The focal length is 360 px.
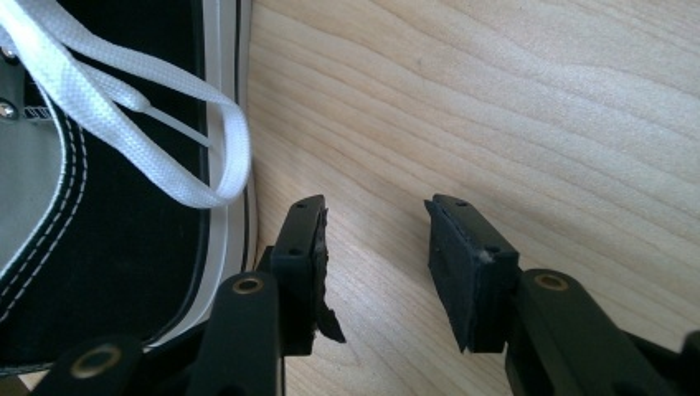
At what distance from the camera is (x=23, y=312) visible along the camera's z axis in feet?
0.26

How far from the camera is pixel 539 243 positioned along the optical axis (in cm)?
11.2

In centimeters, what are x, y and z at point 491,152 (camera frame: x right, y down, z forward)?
(4.6, -1.5, 11.7)

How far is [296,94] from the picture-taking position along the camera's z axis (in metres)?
0.14

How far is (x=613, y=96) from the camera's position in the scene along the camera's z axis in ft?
0.35

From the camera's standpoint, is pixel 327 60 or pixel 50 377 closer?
pixel 50 377

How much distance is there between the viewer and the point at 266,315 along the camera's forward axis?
6.0cm

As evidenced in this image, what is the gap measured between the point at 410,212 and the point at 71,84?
0.320 ft

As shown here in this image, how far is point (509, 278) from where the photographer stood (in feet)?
0.22

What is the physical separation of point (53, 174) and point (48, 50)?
0.08 m

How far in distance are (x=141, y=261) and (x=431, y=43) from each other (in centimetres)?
11.5

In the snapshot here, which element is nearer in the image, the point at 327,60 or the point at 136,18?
the point at 136,18

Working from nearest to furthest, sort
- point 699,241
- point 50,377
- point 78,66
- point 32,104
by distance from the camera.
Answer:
point 50,377 → point 78,66 → point 699,241 → point 32,104

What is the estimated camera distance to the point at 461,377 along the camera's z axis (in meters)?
0.12

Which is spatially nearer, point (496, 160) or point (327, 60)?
point (496, 160)

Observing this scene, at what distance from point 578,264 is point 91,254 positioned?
0.14 metres

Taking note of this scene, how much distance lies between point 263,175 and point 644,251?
129 mm

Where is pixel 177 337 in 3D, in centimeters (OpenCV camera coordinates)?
(-3.0, 2.4, 6.2)

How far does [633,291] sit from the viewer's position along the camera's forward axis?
0.10 m

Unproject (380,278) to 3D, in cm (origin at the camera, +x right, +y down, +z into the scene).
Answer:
(1.1, 2.8, 12.7)

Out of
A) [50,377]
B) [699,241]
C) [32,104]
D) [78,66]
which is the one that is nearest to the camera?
[50,377]

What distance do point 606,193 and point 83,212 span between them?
0.14 meters

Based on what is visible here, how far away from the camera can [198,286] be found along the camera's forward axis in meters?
0.11
